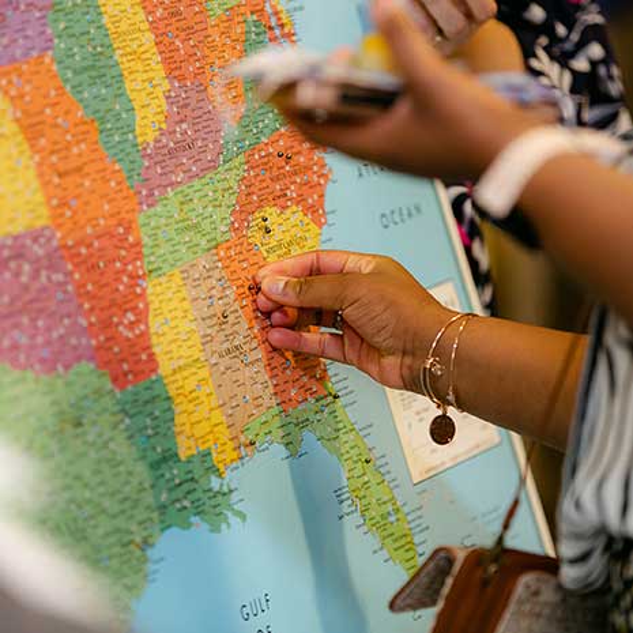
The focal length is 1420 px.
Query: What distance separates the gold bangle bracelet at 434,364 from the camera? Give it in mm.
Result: 1064 mm
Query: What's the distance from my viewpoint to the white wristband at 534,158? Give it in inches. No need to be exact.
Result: 29 in
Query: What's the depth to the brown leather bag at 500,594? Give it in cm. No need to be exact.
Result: 90 cm
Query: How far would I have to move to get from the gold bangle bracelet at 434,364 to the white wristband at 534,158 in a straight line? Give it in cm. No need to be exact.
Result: 34 cm
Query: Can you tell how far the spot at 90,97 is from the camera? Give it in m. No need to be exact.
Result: 1.02 m
